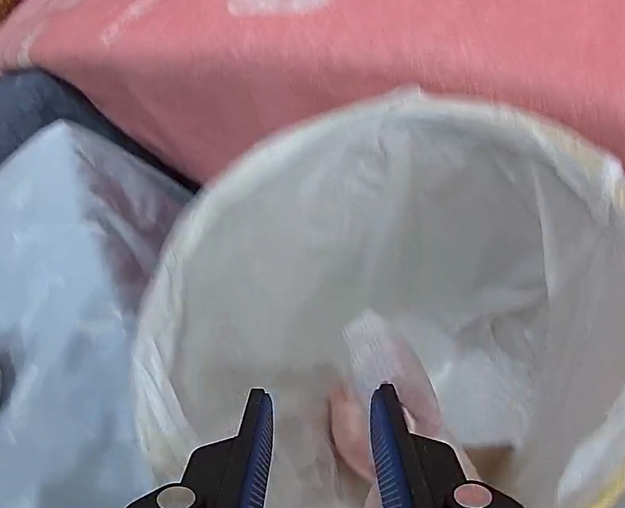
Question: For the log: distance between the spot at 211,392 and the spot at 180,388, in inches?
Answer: about 1.2in

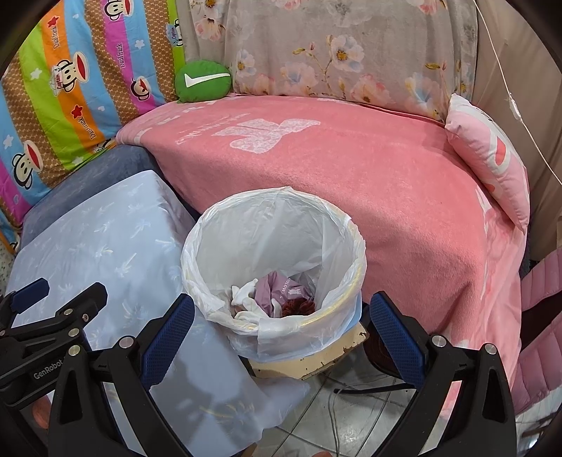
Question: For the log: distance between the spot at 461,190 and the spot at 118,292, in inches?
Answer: about 25.1in

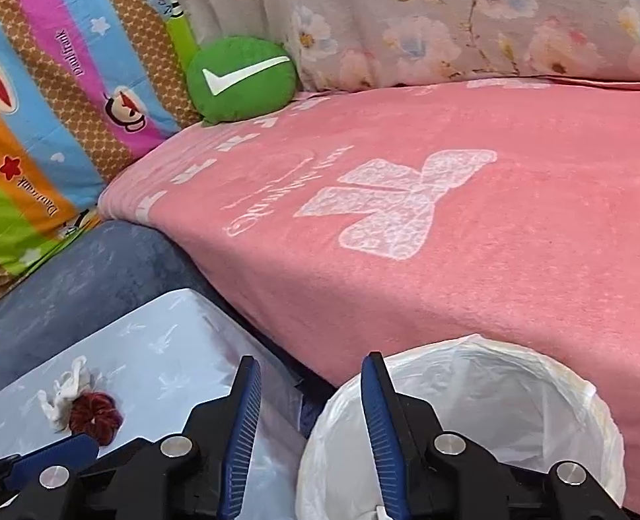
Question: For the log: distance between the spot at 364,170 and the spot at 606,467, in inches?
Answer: about 20.8in

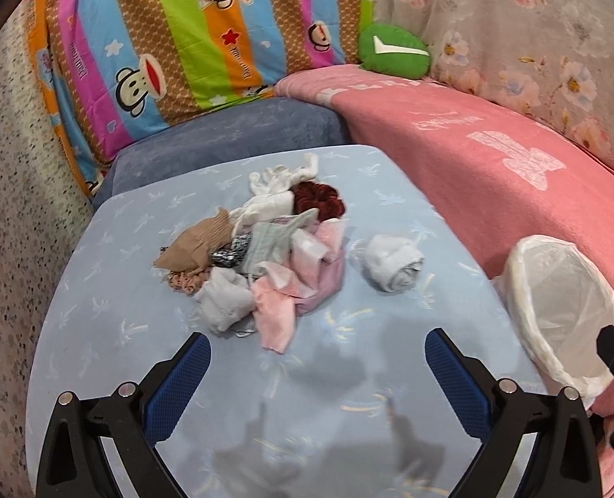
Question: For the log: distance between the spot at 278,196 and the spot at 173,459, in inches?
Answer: about 12.8in

